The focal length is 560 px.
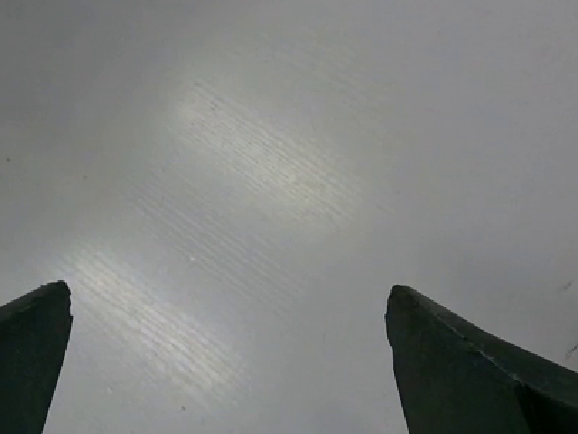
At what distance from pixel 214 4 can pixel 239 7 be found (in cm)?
2.1

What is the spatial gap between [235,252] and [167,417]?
0.121 m

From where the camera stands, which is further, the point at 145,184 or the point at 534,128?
the point at 145,184

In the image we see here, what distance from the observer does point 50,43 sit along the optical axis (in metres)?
0.440

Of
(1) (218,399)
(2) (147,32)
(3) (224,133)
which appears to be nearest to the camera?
(1) (218,399)

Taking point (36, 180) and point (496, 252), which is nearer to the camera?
point (496, 252)

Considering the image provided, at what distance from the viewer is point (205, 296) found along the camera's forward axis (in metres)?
0.379

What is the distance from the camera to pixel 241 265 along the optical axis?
1.239 feet

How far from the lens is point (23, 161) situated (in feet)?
1.404

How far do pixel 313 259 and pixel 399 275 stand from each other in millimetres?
55

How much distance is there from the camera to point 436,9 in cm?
37.8

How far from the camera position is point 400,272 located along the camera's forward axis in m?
0.356

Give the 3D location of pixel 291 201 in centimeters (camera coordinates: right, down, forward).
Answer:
(0.1, -1.0, 37.8)

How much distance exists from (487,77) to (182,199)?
0.710 feet

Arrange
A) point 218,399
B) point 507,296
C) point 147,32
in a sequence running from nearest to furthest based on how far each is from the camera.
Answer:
point 507,296
point 218,399
point 147,32

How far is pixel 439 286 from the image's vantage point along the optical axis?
0.350 metres

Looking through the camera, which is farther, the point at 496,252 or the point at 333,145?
the point at 333,145

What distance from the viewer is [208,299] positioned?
0.379m

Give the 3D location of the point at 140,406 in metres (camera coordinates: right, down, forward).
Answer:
(-0.103, 0.131, 0.377)

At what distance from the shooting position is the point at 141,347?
38.4 centimetres

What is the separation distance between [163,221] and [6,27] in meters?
0.226

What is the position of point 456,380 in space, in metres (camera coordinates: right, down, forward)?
(0.030, 0.029, 0.101)

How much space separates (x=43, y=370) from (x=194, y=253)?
0.259 meters
